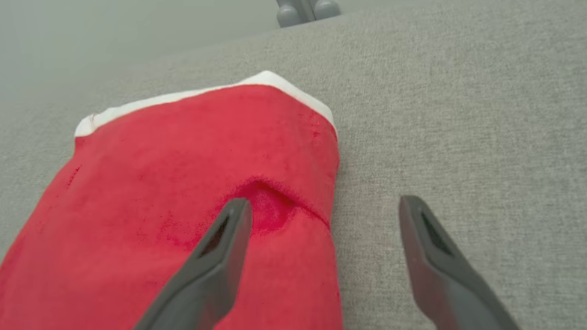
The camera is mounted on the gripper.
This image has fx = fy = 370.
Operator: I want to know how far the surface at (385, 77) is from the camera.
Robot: I'd estimate 0.224 m.
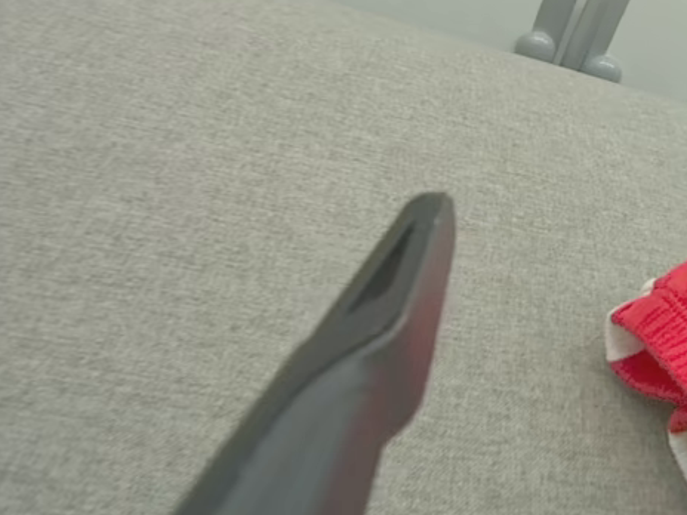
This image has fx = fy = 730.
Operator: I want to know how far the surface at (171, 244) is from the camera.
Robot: I'd estimate 0.238 m.
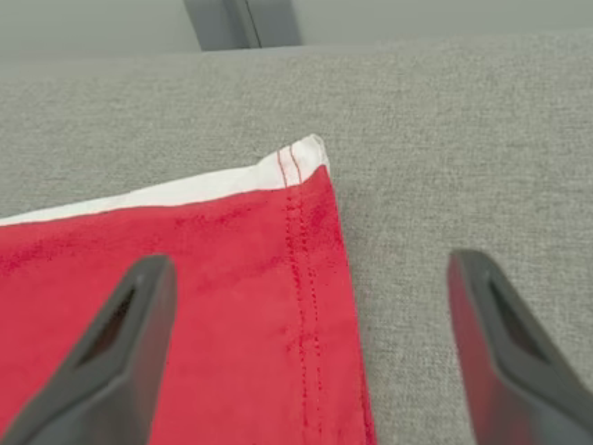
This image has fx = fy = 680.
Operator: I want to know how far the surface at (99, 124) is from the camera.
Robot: I'd estimate 0.321 m.
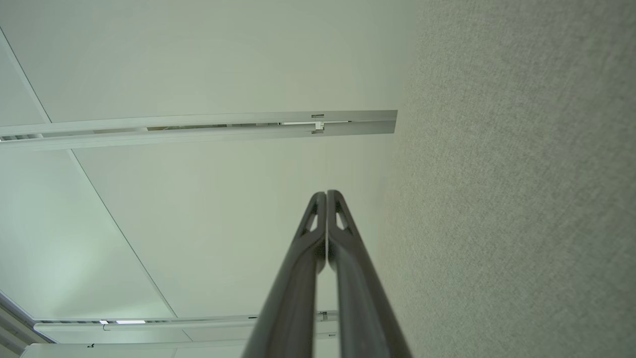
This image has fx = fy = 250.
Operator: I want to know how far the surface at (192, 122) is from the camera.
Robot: I'd estimate 0.702 m.
